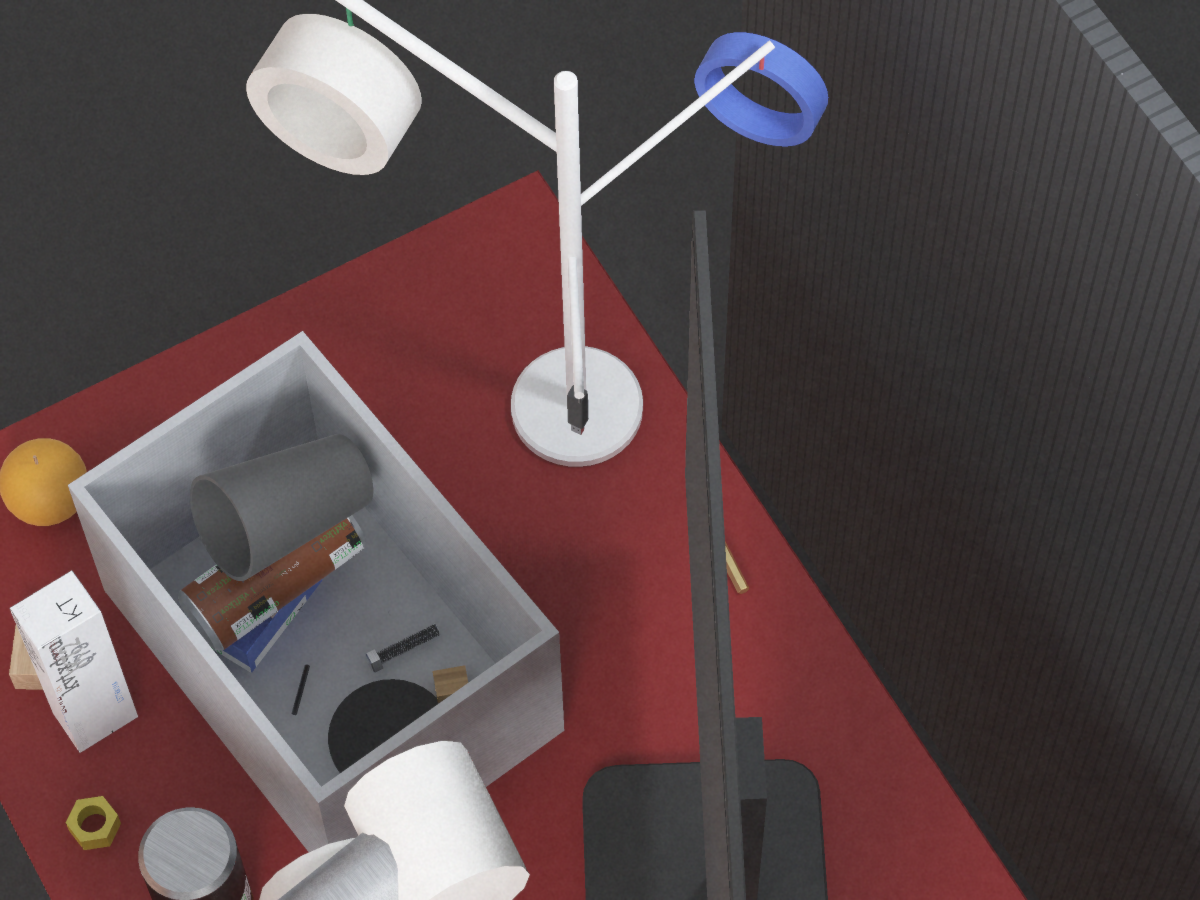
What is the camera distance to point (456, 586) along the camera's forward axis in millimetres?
2263

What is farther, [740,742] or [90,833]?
[90,833]

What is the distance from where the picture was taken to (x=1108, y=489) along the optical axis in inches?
89.01

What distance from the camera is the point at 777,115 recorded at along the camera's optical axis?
87.74 inches

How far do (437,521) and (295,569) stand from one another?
0.394 feet

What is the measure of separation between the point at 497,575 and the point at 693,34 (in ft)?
4.274

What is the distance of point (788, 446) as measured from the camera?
9.619ft

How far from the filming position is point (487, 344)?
2.431 meters

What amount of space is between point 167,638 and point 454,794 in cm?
37.3

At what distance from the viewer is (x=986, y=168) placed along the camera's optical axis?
86.27 inches

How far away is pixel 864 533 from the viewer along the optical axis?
2.842 meters

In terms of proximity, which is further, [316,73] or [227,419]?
[227,419]

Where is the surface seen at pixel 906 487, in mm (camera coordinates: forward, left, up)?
(2673, -260, -32)

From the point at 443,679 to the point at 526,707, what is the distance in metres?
0.105

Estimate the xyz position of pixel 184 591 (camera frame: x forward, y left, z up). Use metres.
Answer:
(2.243, 0.296, -0.101)

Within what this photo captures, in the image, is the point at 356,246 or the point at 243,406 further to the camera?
the point at 356,246

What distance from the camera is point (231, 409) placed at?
2241mm
